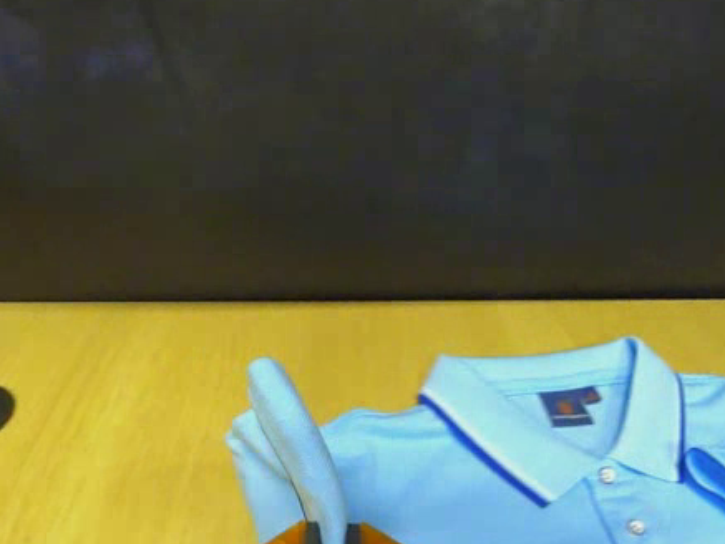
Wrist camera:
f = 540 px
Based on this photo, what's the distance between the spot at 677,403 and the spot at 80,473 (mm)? approx. 340 mm
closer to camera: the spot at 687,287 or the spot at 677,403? the spot at 677,403
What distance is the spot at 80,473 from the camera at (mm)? approx. 228 mm
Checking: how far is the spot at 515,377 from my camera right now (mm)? approx. 305 mm
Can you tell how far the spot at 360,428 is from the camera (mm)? approx. 267 mm
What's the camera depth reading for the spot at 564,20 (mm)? approx. 271 mm
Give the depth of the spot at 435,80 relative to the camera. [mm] approx. 291 mm
